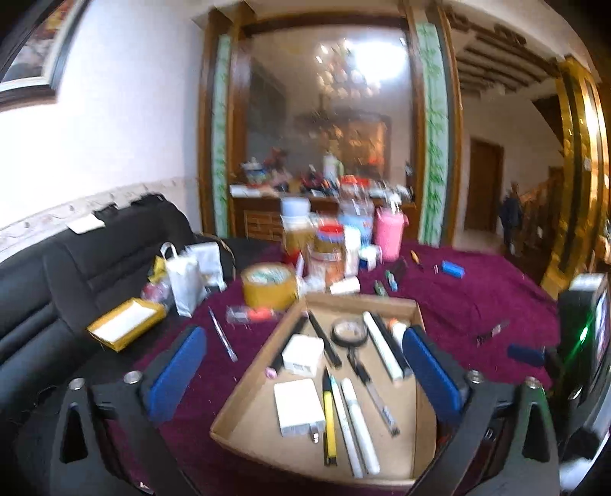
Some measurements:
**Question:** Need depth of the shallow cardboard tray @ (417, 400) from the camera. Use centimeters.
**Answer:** 22.0cm

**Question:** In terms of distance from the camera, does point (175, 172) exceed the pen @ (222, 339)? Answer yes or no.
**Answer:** yes

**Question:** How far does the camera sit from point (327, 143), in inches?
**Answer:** 55.6in

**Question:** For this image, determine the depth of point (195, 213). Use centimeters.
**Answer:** 176.3cm

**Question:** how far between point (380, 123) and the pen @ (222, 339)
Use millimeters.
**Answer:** 1497mm

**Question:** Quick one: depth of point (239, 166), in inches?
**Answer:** 59.1in

